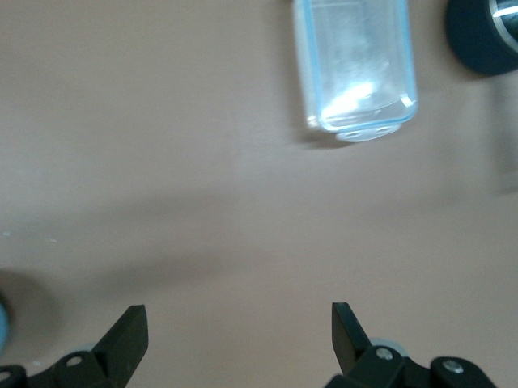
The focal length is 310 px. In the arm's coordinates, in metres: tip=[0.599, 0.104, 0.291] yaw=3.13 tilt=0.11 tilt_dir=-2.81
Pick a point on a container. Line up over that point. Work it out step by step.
Container: pixel (356, 65)
Where the gripper would land: (231, 221)
Error right in the picture ≈ 0.171 m
Error up in the picture ≈ 0.211 m
Picture right, in the arm's axes = (cos(yaw), sin(yaw)) = (cos(3.13), sin(3.13)) = (-1.000, 0.012)
Picture up, in the arm's axes = (-sin(yaw), cos(yaw)) = (-0.012, -1.000)
Move = error right × picture right + error up × picture up = 0.171 × (-1.000, 0.012) + 0.211 × (-0.012, -1.000) = (-0.174, -0.209) m
Target = tip + move = (0.599, 0.104) + (-0.174, -0.209) = (0.425, -0.105) m
Distance to move = √((-0.174)² + (-0.209)²) = 0.272 m
Lined up already (within 0.02 m)? 0.272 ≥ 0.02, so no
